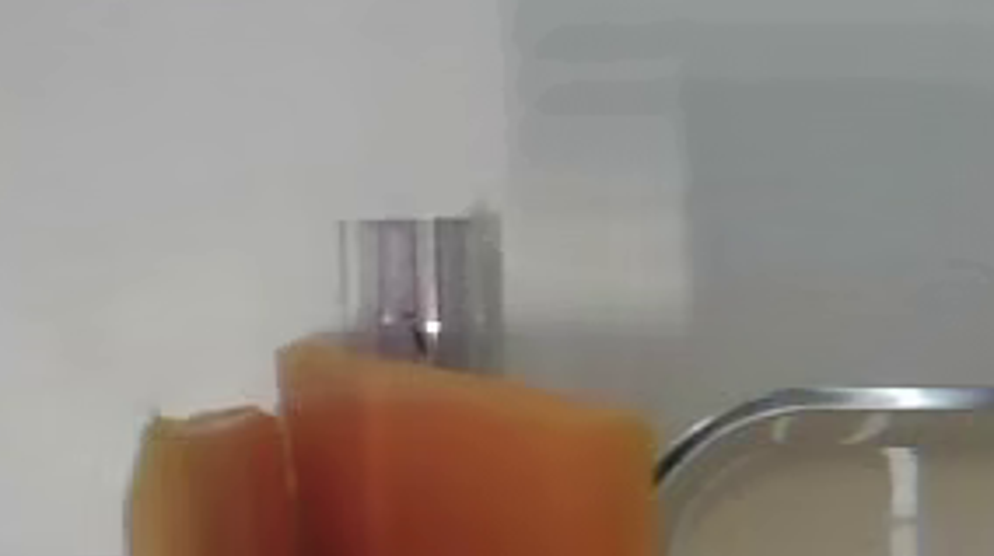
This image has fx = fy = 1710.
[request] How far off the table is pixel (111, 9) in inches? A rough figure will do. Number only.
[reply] 0
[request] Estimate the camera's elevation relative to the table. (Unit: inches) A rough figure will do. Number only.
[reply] 10
